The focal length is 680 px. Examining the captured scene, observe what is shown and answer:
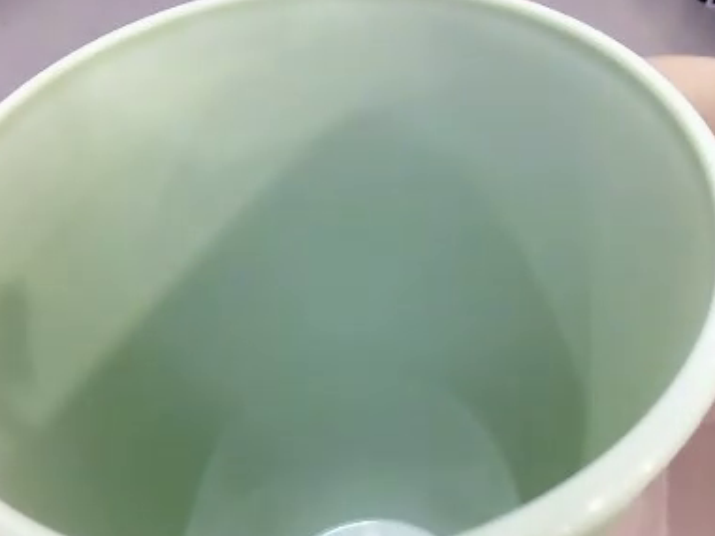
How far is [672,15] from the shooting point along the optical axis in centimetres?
256.0

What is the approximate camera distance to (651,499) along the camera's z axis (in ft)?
1.449

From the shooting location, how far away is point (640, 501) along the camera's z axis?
440 millimetres

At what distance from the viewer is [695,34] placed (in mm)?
2474

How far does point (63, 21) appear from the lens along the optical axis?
2539mm

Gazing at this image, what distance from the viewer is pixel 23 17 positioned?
102.13 inches
